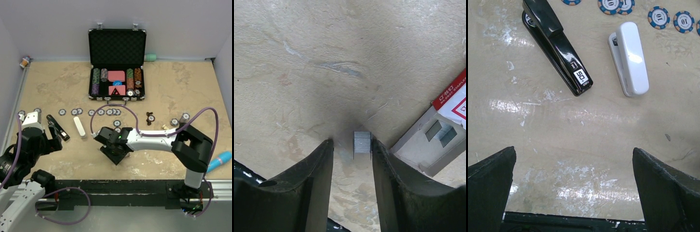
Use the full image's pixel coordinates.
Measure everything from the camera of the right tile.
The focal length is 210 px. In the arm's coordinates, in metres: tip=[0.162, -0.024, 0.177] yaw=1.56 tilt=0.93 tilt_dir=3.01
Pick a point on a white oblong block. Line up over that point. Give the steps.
White oblong block: at (631, 58)
Going straight down, the gripper lands at: (561, 141)
Offset right in the picture ~ 0.094 m
Offset up in the picture ~ 0.119 m
Picture right, in the arm's axes = (cos(yaw), sin(yaw)) = (cos(1.56), sin(1.56)) = (0.011, 1.000)
Picture up, in the arm's axes = (-sin(yaw), cos(yaw)) = (-1.000, 0.011)
Move = offset right * picture right + offset up * picture up = 0.094 * (0.011, 1.000) + 0.119 * (-1.000, 0.011) = (-0.118, 0.095) m
Target = tip + move = (0.162, -0.024) + (-0.118, 0.095) = (0.044, 0.071) m
Length of the move = sqrt((-0.118)**2 + 0.095**2) = 0.151 m
Lined up to begin with (within 0.02 m)? 0.151 >= 0.02, so no
